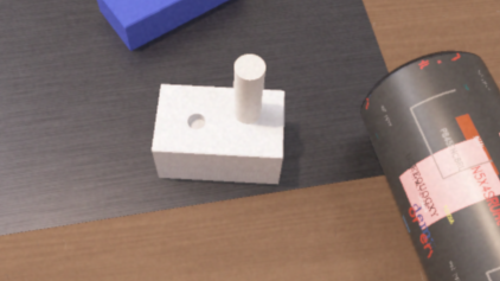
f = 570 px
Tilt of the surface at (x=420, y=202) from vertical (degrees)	22°
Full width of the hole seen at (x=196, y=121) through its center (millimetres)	10 mm
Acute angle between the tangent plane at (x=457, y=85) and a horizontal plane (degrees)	1°
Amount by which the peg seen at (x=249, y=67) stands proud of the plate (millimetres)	39 mm
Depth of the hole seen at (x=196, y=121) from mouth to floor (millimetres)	6 mm
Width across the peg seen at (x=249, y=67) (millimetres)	14 mm
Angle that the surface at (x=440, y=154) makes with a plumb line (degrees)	53°
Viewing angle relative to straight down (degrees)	29°
